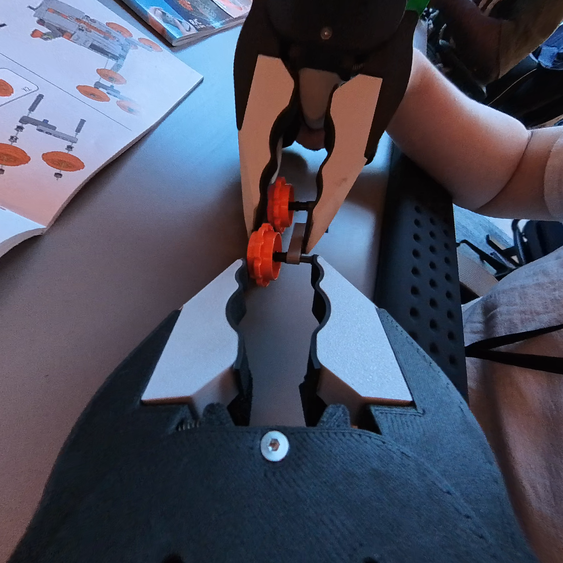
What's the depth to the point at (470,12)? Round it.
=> About 28 inches.
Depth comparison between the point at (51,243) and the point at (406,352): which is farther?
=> That's the point at (51,243).
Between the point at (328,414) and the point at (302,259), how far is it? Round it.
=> Around 4 inches.
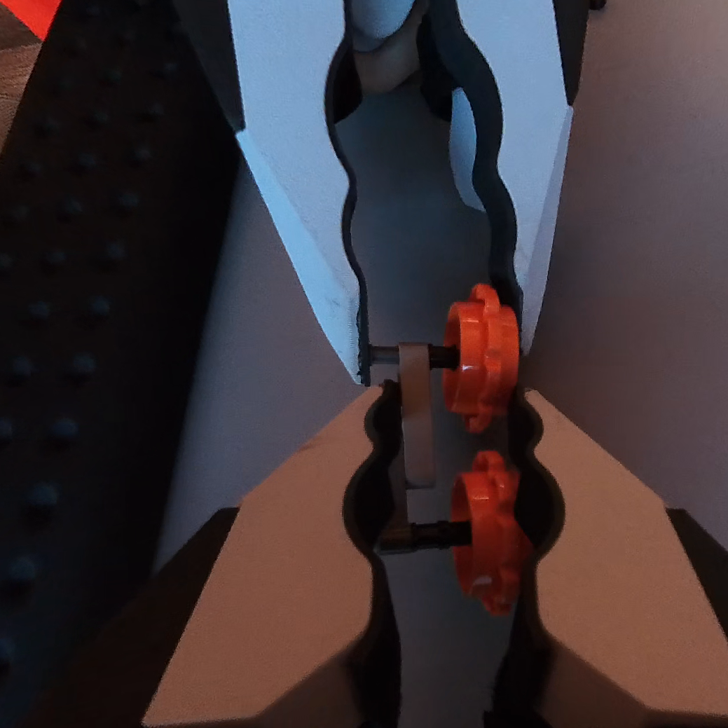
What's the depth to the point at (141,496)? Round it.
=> About 7 inches.
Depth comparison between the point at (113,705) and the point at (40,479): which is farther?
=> That's the point at (40,479).
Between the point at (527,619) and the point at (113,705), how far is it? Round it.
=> Around 2 inches.
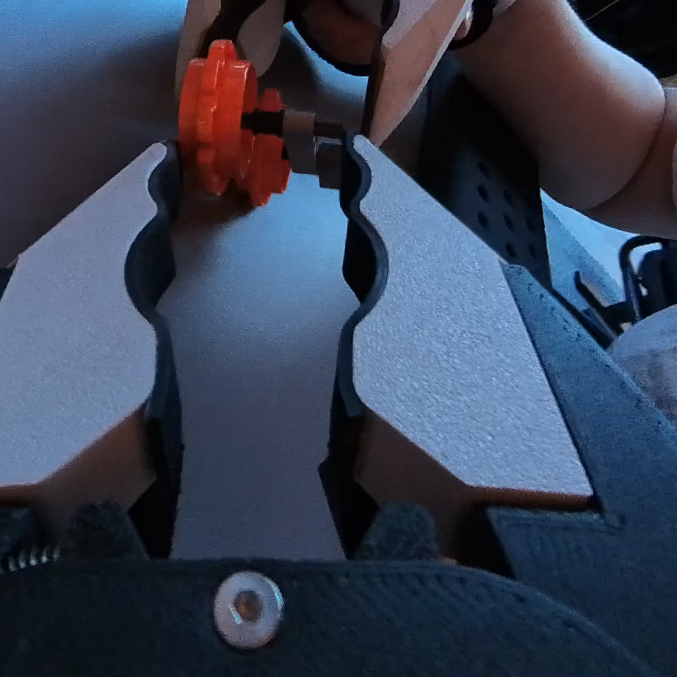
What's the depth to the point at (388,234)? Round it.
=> About 4 inches.
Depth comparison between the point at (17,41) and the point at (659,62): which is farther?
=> That's the point at (659,62).
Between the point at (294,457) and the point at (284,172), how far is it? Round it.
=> Around 3 inches.
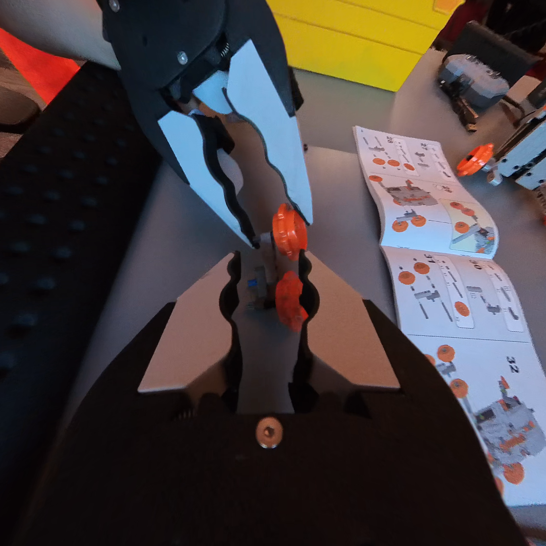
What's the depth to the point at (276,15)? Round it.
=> About 11 inches.
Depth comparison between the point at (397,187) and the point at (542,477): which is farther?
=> That's the point at (397,187).
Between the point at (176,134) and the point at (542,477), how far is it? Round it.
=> Around 13 inches.
